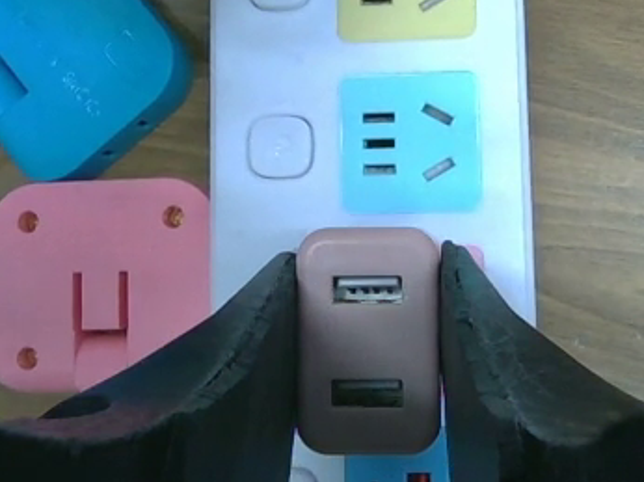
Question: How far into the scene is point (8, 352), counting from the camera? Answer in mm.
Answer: The depth of point (8, 352) is 196 millimetres.

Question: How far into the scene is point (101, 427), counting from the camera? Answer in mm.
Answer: The depth of point (101, 427) is 73 millimetres.

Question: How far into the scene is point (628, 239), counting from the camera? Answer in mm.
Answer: The depth of point (628, 239) is 185 millimetres.

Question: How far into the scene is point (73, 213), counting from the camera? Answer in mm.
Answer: The depth of point (73, 213) is 192 millimetres.

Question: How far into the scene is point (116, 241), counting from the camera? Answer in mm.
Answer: The depth of point (116, 241) is 190 millimetres.

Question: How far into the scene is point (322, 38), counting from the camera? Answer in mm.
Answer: The depth of point (322, 38) is 169 millimetres.

